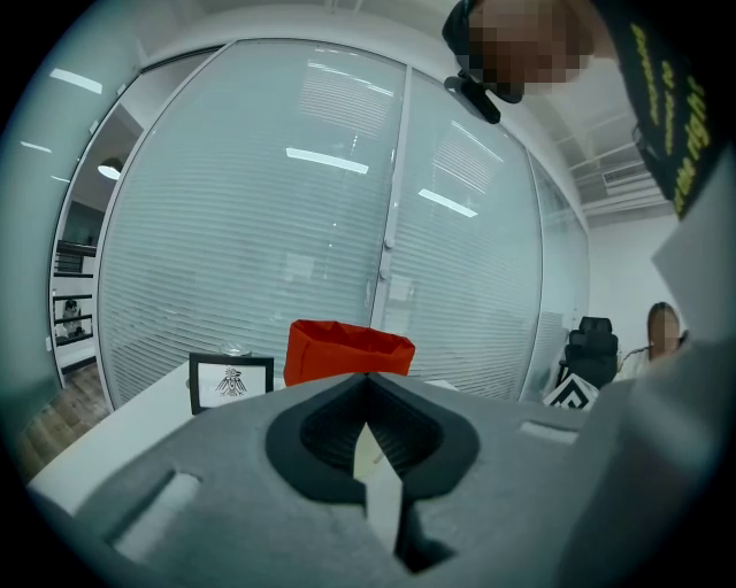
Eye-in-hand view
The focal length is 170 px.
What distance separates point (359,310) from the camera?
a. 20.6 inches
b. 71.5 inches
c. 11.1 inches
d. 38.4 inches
a
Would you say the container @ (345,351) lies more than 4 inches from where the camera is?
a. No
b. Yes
b
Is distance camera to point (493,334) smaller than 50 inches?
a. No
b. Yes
b
